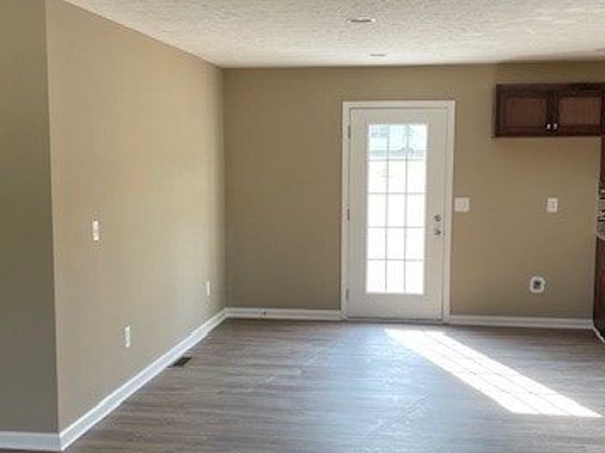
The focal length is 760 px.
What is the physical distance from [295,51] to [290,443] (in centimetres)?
314

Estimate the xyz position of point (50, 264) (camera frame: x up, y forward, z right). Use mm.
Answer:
(-192, 3750, -1257)

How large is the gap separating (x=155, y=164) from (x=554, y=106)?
11.3 feet

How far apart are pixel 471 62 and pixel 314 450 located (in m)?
3.99

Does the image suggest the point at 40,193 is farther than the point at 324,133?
No

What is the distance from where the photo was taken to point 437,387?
194 inches

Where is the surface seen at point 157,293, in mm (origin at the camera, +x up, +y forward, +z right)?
(-475, 5293, -1020)

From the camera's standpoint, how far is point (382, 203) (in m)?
7.01

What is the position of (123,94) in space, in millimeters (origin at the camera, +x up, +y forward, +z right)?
(795, 4603, -1081)

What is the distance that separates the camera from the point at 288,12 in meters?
4.19

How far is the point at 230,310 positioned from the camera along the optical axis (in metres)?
7.26

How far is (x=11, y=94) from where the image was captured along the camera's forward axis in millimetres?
3716

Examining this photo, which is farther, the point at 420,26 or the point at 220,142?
the point at 220,142

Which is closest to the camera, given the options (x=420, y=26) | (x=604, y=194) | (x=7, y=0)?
(x=7, y=0)

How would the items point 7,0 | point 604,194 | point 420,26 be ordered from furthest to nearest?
point 604,194
point 420,26
point 7,0

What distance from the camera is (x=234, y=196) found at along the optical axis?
720cm

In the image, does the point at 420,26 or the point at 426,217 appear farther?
the point at 426,217

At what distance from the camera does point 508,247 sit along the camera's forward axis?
6847mm

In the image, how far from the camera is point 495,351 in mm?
5910

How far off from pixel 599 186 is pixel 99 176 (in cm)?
444

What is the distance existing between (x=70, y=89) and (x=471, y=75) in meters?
3.95

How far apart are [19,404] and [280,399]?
1580mm

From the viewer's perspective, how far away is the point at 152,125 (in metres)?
5.12
